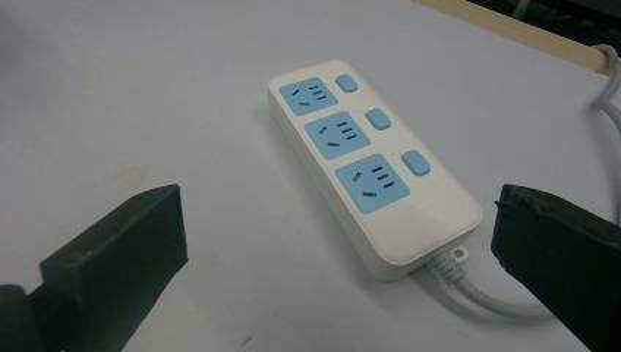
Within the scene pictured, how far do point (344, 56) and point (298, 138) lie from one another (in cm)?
13.8

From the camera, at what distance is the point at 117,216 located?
0.235 ft

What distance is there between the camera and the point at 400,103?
0.273 m

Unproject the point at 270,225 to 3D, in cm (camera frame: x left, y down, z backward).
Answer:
(2.5, 3.1, -20.2)

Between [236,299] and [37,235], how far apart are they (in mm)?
131

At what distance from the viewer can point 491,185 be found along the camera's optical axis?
0.226m

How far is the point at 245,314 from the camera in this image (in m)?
0.171

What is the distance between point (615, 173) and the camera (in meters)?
0.235

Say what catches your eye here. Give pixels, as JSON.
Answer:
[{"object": "grey cord", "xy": [481, 301]}]

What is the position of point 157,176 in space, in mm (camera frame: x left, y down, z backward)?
(106, 1, -221)

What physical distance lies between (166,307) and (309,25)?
0.297m

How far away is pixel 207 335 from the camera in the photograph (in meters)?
0.164

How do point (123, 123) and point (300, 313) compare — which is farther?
point (123, 123)

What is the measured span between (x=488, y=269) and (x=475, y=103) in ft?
0.498

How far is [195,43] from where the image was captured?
0.316 metres

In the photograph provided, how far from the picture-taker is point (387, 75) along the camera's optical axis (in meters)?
0.295

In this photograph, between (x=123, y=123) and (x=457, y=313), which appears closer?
(x=457, y=313)

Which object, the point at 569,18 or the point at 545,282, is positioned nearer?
the point at 545,282
